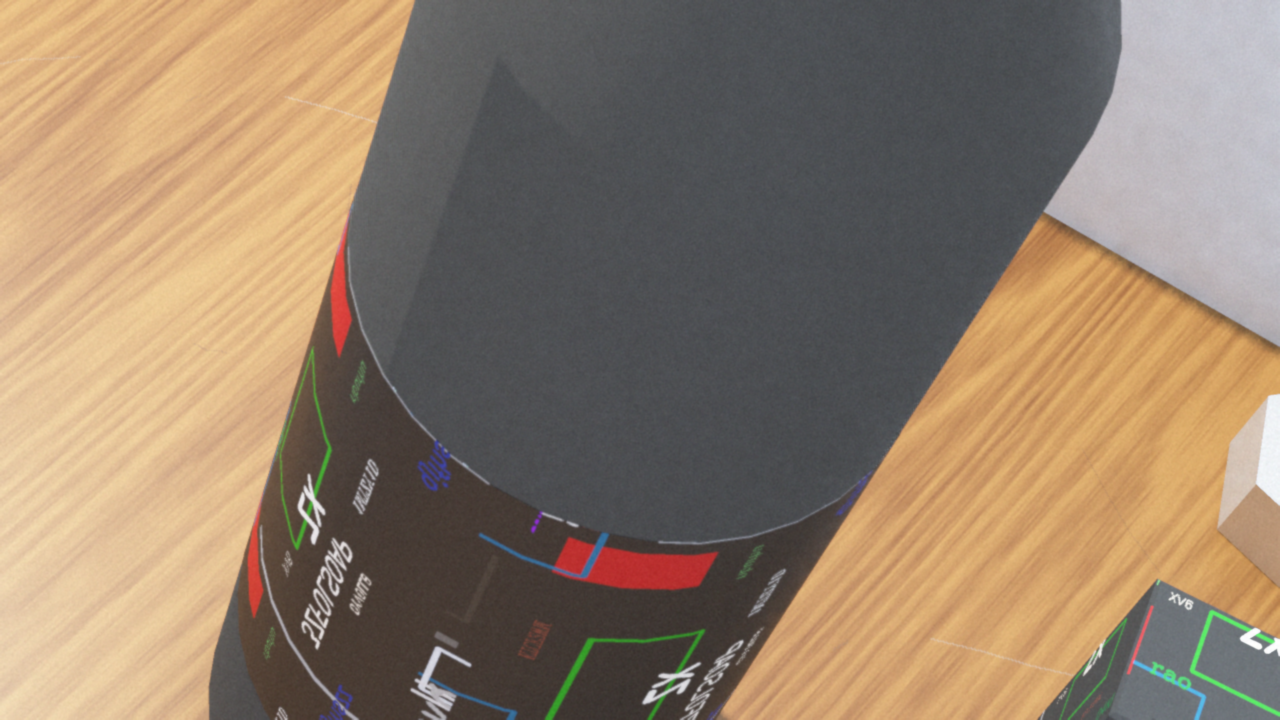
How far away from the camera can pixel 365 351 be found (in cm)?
44.2

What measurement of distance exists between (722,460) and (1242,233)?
0.273 metres

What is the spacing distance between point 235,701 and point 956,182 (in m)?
0.223

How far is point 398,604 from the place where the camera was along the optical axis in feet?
1.547

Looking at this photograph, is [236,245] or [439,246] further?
[236,245]

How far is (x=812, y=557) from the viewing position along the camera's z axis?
470 mm

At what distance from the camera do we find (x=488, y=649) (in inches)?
18.45

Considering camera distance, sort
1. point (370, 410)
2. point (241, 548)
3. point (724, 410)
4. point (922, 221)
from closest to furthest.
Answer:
1. point (922, 221)
2. point (724, 410)
3. point (370, 410)
4. point (241, 548)

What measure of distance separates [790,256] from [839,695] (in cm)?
24.9

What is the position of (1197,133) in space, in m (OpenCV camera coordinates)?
(0.115, -0.047, 0.644)

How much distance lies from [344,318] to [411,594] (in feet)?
0.150

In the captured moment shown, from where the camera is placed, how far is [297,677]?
514 mm

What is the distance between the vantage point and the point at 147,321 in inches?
24.14

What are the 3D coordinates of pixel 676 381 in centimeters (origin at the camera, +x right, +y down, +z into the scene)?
(0.5, 0.3, 39.9)

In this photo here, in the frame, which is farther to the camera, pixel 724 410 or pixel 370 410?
pixel 370 410

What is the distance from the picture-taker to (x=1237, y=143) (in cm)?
64.1

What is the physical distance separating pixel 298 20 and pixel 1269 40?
0.663 ft

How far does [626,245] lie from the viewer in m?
0.379

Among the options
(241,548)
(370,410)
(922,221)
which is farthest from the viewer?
(241,548)

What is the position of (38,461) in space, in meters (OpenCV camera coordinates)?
(-0.114, 0.019, 0.592)

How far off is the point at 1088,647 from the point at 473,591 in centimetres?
20.8

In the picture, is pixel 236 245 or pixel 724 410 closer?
pixel 724 410

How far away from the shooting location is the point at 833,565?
624 millimetres
